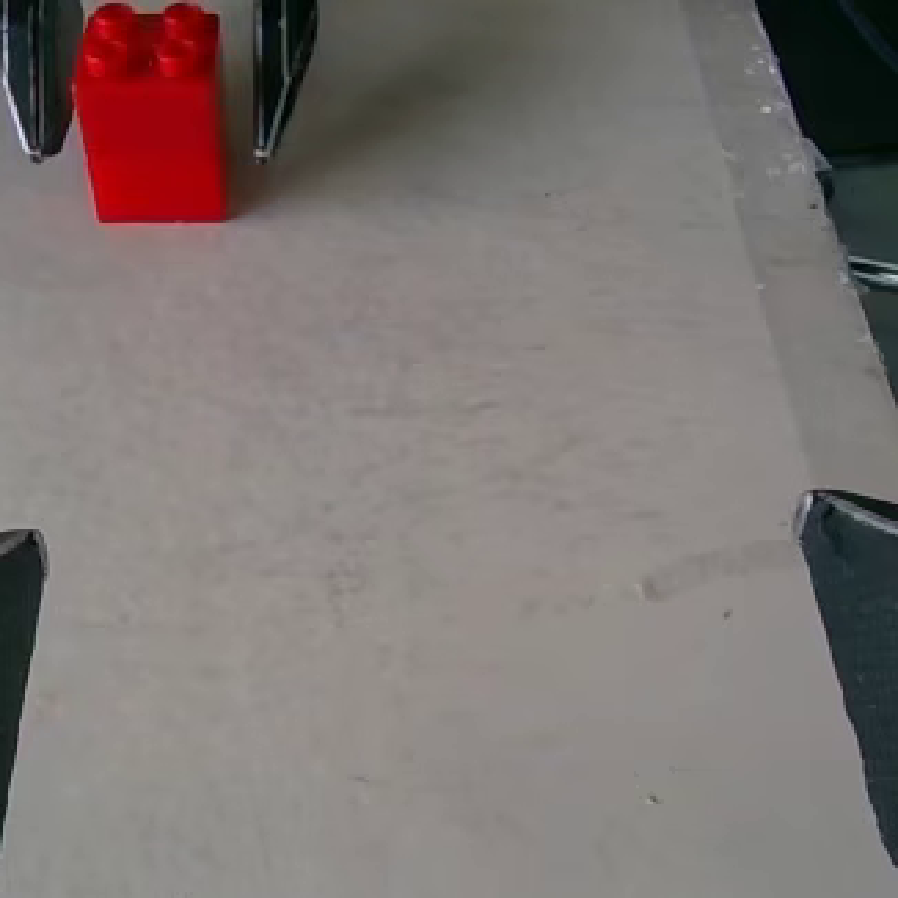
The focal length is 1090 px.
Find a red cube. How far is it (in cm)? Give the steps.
Location: (152, 111)
Opposite edges: (151, 12), (151, 221)
Span in the image = 221 − 12 = 209 px
Real span ≈ 4.6 cm
Distance = focal length × real span ÷ span in the image = 1090 × 4.6 ÷ 209 = 24.0 cm
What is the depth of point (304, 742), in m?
0.18
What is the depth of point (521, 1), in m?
0.32
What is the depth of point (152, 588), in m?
0.20
